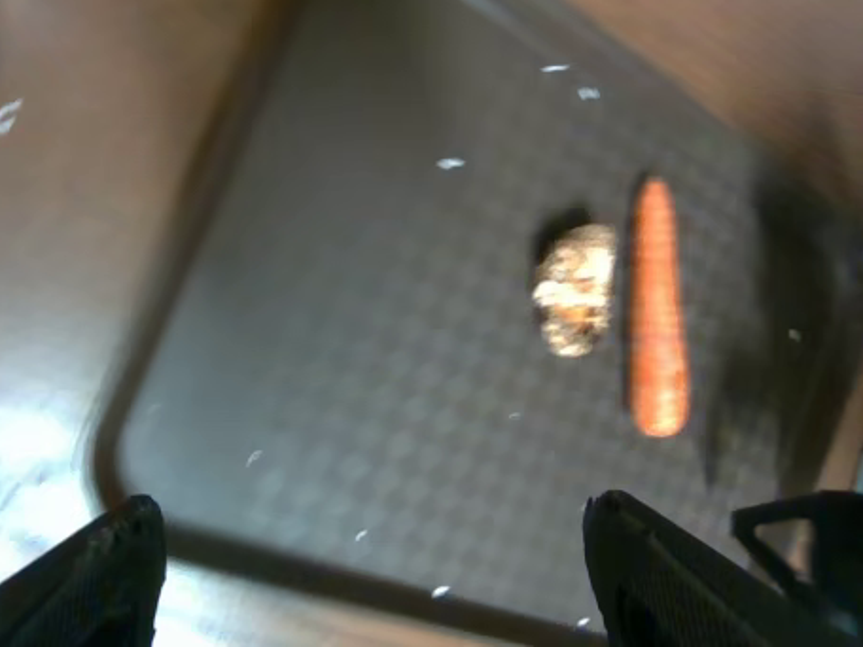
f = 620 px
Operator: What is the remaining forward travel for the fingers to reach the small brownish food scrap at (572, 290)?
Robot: In the pointing direction, the distance still to close between the jaws and the small brownish food scrap at (572, 290) is 0.215 metres.
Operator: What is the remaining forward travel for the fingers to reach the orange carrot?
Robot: In the pointing direction, the distance still to close between the jaws and the orange carrot is 0.215 metres.
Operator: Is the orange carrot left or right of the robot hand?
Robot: With the gripper as reference, the orange carrot sits to the right.
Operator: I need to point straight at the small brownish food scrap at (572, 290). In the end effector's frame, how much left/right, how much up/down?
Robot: To line the gripper up with the small brownish food scrap at (572, 290) in its own frame, it should move 0.099 metres right and 0.058 metres down.
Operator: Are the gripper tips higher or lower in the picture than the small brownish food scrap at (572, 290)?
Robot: The gripper tips are lower in the picture.
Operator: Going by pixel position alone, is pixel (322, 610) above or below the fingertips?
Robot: Pixel (322, 610) appears below the fingertips in the photo.
